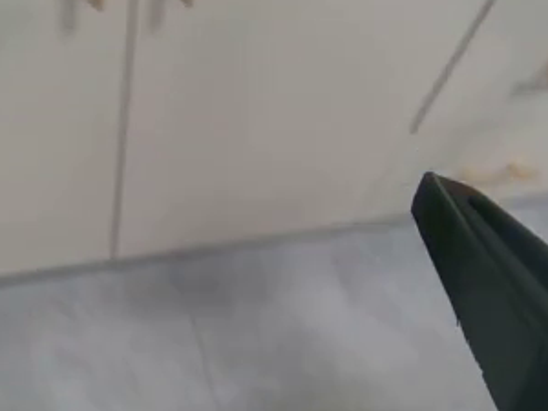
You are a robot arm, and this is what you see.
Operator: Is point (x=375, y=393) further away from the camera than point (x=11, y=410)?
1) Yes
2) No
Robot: 1
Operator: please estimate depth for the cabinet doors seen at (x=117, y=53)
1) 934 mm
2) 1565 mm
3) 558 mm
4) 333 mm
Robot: 3
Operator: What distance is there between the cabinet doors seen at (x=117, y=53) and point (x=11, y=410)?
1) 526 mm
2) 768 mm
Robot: 1
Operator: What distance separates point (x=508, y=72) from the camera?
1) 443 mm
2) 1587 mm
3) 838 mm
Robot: 3
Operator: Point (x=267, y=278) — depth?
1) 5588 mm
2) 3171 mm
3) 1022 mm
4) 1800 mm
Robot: 3
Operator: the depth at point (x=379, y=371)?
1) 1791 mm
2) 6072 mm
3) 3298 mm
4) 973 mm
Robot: 4
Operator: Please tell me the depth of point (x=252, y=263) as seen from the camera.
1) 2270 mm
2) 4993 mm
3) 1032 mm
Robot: 3
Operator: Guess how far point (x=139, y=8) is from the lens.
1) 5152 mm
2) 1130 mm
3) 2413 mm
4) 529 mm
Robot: 4
